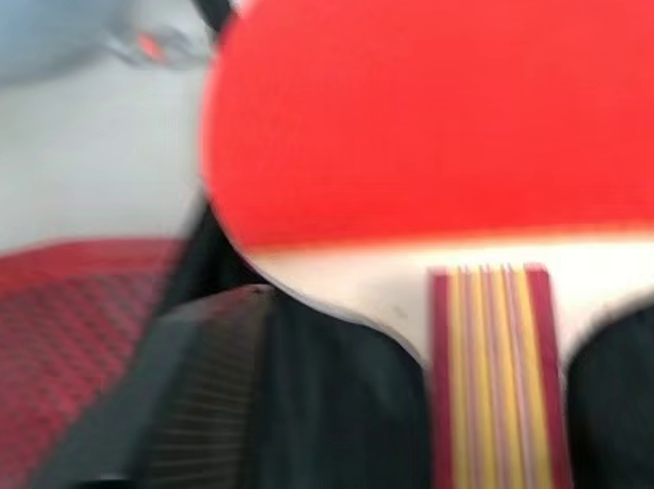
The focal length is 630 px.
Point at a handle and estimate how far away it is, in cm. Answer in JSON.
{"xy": [491, 411], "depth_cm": 12.5}
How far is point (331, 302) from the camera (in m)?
0.151
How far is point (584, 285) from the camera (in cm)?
14.2
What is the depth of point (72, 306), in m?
0.198
